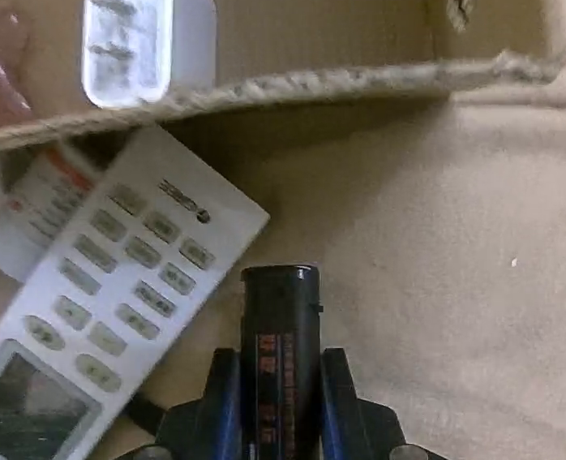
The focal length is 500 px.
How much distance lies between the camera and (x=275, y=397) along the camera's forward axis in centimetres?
10.4

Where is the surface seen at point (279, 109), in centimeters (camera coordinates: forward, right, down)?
(15.2, -0.1, -3.7)

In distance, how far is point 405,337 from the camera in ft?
0.444

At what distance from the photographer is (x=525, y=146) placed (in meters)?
0.137

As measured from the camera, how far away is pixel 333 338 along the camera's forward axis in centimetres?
13.9

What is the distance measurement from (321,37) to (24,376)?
13.7 centimetres

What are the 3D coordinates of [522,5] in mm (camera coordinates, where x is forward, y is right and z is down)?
(63, 36, -34)

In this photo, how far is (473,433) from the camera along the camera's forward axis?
127 millimetres

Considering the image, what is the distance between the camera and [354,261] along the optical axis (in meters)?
0.141

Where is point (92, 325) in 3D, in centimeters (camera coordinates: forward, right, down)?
(12.9, -5.2, 2.6)

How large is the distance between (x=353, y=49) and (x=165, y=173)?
7.0cm

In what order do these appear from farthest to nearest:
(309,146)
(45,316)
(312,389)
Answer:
(309,146), (45,316), (312,389)

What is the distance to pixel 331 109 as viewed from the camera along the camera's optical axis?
0.491 ft

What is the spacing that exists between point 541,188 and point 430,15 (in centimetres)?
6.2

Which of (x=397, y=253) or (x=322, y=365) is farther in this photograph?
(x=397, y=253)

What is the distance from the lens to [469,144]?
140mm

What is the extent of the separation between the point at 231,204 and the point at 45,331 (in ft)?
0.211

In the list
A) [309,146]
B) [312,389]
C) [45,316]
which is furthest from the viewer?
[309,146]

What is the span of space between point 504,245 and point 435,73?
8.6cm

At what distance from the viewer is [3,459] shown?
127 millimetres

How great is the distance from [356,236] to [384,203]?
1.3 centimetres

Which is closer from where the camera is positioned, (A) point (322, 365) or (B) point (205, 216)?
(A) point (322, 365)
